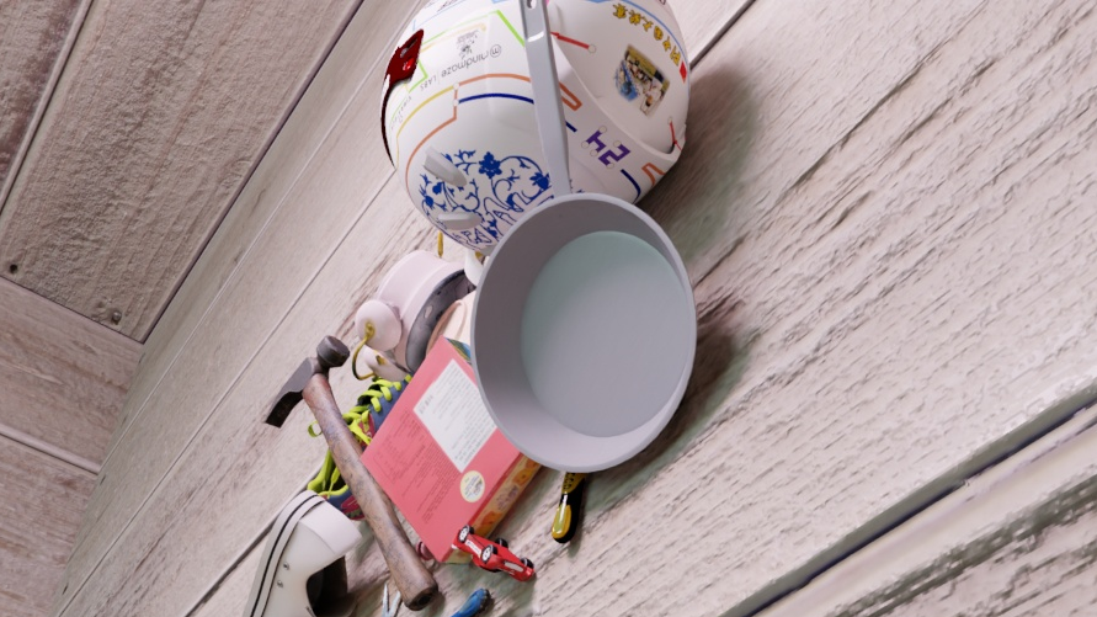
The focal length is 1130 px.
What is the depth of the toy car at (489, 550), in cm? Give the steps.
Endpoints: (455, 537), (535, 574)
Physical span ≈ 7.1 cm
Span in pixels = √((535 − 455)² + (574 − 537)²) = 88 px
Distance from the camera = focal length × physical span / span in pixels = 1130 × 7.1 / 88 = 91.2 cm
